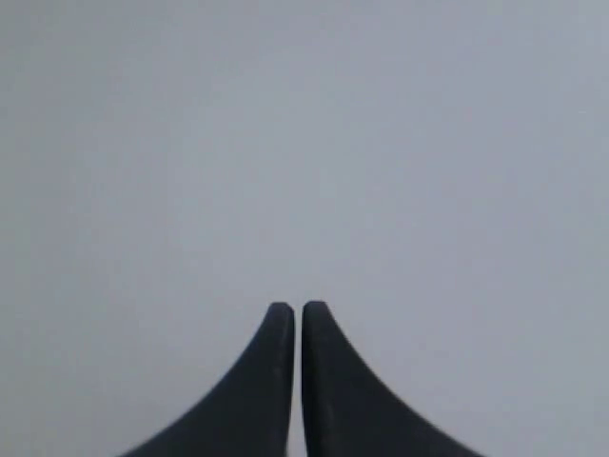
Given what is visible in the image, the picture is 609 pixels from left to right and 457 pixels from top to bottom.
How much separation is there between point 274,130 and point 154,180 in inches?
3.79

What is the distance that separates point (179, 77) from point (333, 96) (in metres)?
0.115

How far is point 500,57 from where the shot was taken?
0.351 meters

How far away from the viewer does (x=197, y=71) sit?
0.350m

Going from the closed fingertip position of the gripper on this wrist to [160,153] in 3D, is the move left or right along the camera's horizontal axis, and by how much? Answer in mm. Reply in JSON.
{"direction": "left", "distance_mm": 105}

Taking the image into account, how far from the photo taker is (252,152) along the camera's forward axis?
0.349 meters

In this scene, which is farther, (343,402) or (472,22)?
(472,22)

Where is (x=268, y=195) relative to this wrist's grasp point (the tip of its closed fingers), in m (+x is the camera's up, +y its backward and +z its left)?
(0.041, -0.229, 0.025)

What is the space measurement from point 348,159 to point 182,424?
0.969 feet

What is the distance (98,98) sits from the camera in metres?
0.350

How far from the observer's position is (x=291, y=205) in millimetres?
349

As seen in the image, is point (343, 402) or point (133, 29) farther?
point (133, 29)

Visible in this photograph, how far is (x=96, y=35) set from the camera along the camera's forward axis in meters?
0.351

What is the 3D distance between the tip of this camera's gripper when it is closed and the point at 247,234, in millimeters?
232

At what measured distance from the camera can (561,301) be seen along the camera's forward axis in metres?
0.346

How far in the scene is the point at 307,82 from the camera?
35.0 centimetres

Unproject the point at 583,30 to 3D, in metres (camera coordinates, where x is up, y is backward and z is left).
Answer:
(0.131, -0.351, -0.208)

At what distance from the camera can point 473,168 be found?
13.76 inches

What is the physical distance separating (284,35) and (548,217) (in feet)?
0.778

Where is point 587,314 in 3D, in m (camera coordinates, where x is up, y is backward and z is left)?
(-0.078, -0.345, -0.208)

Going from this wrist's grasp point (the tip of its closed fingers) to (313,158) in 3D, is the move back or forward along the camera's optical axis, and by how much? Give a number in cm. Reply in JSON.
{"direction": "forward", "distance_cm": 22.9}

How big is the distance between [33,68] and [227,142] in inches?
6.04

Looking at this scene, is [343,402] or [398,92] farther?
[398,92]

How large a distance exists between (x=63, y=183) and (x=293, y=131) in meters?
0.174

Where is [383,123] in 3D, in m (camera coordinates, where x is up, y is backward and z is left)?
(0.063, -0.350, -0.060)
